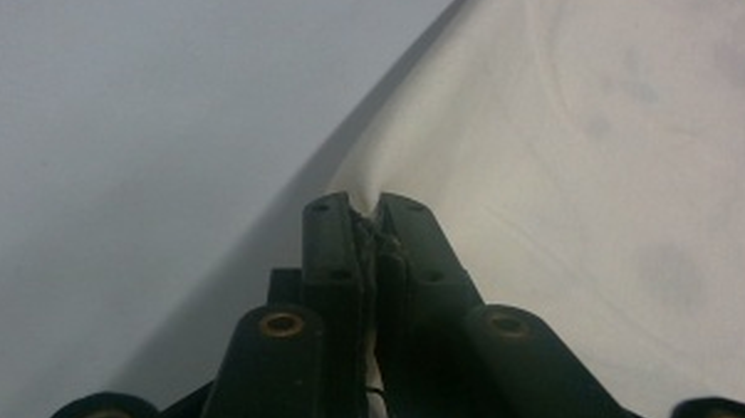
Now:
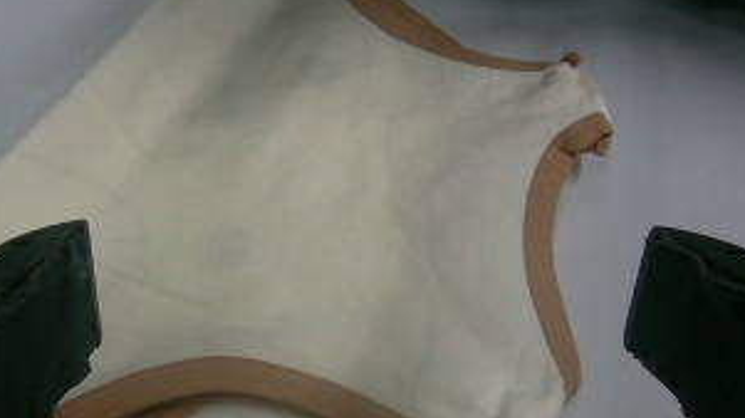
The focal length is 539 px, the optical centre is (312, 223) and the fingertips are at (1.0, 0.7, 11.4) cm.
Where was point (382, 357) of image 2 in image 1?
out of view
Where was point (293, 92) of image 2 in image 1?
[712, 88]
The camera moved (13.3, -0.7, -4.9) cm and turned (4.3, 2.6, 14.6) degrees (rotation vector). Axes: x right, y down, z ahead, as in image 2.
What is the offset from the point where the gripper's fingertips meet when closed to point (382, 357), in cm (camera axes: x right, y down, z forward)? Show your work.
Match in image 1: out of view, so can't triangulate
Estimated depth: about 18.5 cm
Right of the camera = (x - centre x) * depth / focal length = (382 - 312) * 18.5 / 539 = 2.4 cm
Down from the camera = (y - centre y) * depth / focal length = (357 - 223) * 18.5 / 539 = 4.6 cm
Offset = (right, down, depth) - fingertips = (2.4, 4.6, 18.5) - (1.0, 0.7, 11.4) = (1.4, 3.9, 7.1) cm
Would the fingertips close on that exact spot? no
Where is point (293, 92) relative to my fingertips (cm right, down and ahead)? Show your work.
Match in image 1: (712, 88)
Lens distortion: small
With the camera's turn undone = (712, 88) rotated by (-4.3, -2.6, -14.6) degrees = (628, 45)
Disparity in x = 628 - 293 = 335 px
Pixels from centre = 628 - 312 = 316 px
Depth = (focal length * move right - pixels from centre * move ahead) / disparity = (539 * 13.3 - 316 * (-4.9)) / 335 = (7168.7 - (-1548.4)) / 335 = 8717.1 / 335 = 26.0 cm
Right of the camera = (x - centre x) * depth / focal length = (293 - 312) * 26.0 / 539 = -0.9 cm
Down from the camera = (y - centre y) * depth / focal length = (92 - 223) * 26.0 / 539 = -6.3 cm
Offset = (right, down, depth) - fingertips = (-0.9, -6.3, 26.0) - (1.0, 0.7, 11.4) = (-1.9, -7.0, 14.6) cm
Would the fingertips close on that exact spot? no
